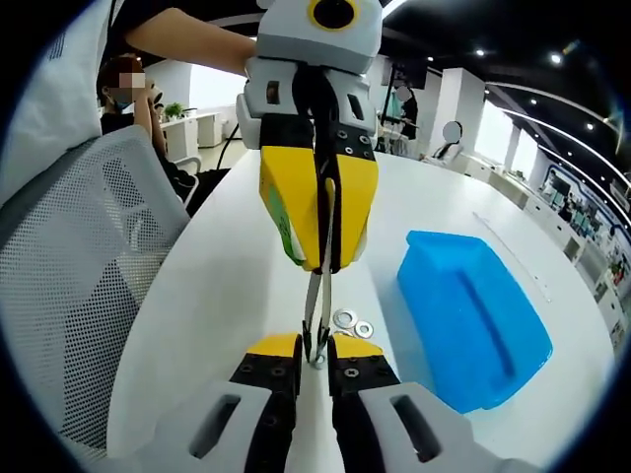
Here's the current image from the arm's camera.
The distance between the lens and point (335, 253) is 0.077 m.
The distance between the lens and point (201, 184) is 0.804 m.
The distance between the lens and point (300, 270) is 0.202 m.
The distance between the lens and point (152, 176) is 0.190 m.
